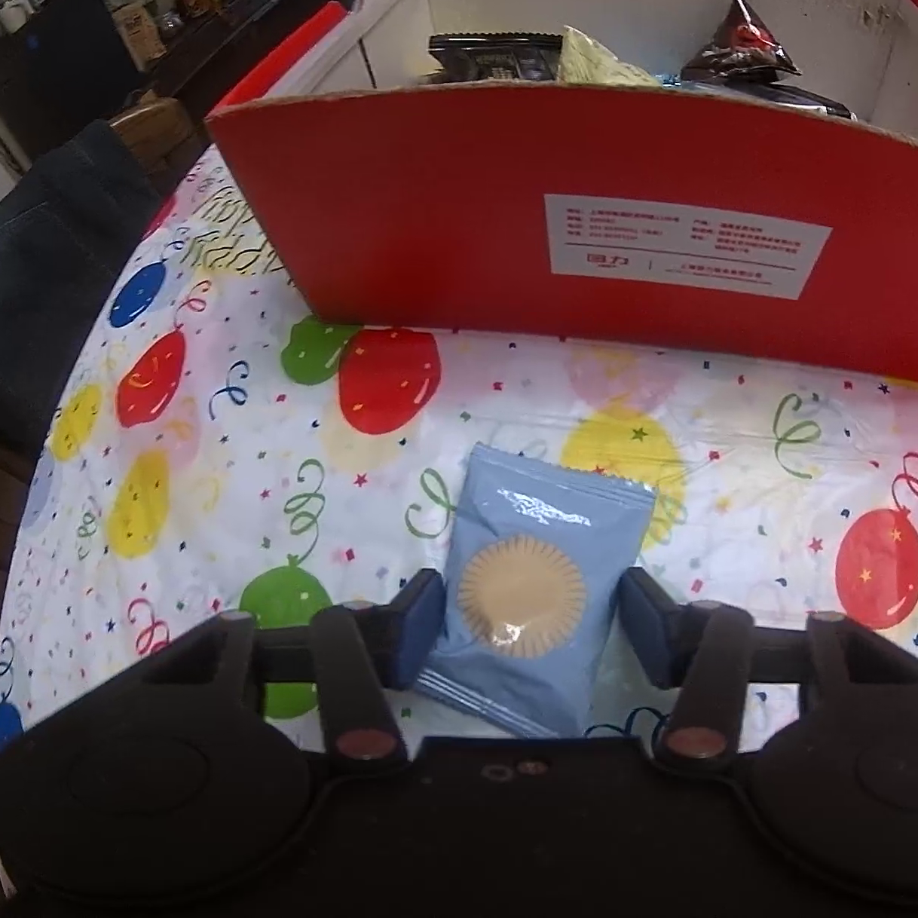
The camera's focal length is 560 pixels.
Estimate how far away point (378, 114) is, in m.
0.119
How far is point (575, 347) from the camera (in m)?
0.202
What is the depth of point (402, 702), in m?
0.152
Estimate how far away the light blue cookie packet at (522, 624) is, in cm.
15.8
